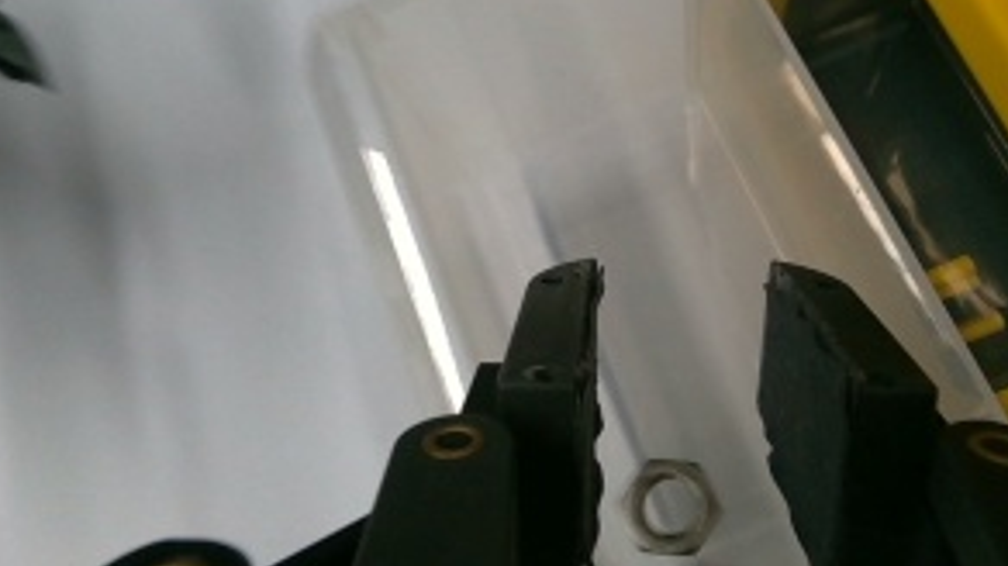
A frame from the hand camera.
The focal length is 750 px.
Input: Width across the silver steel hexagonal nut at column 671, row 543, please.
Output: 0.9 inches.
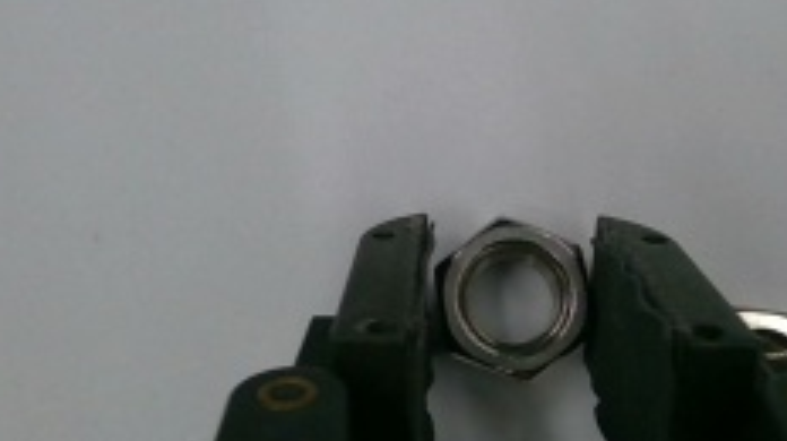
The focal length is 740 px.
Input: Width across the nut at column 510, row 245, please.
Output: 0.7 inches.
